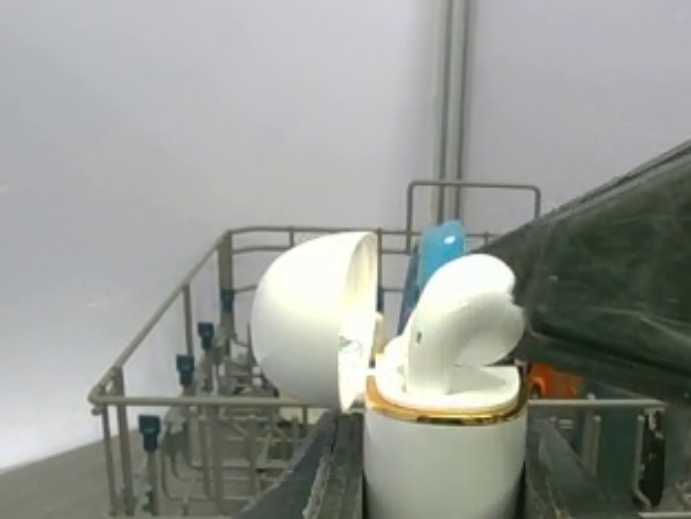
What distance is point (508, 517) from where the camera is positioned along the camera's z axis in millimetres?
114

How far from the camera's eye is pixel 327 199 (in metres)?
0.938

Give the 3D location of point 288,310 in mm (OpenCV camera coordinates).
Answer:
(-8, 8, 133)

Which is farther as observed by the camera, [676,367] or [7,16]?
[7,16]

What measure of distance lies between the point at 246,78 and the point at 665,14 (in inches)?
15.92

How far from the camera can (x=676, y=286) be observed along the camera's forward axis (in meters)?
0.089

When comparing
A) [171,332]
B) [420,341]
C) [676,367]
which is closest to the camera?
[676,367]

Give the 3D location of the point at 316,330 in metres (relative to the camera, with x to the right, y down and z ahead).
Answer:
(-0.004, 0.011, 0.131)

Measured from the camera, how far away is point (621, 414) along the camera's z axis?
54.4 cm

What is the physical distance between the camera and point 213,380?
31.38 inches

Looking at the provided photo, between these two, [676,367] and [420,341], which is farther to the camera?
[420,341]

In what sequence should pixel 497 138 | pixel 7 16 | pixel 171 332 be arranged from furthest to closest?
pixel 497 138 > pixel 171 332 > pixel 7 16

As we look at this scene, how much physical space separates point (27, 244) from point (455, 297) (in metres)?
0.680

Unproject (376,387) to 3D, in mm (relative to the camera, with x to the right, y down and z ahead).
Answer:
(4, 17, 117)

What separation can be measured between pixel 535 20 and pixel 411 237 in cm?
27.5

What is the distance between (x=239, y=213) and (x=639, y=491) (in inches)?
18.90

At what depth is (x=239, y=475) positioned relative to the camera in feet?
2.263

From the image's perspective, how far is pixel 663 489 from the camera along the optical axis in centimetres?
55.4

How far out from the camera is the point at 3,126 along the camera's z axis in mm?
712

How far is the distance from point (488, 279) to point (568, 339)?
26 mm

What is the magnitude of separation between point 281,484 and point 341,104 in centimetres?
83.6

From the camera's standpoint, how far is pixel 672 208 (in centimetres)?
9.0
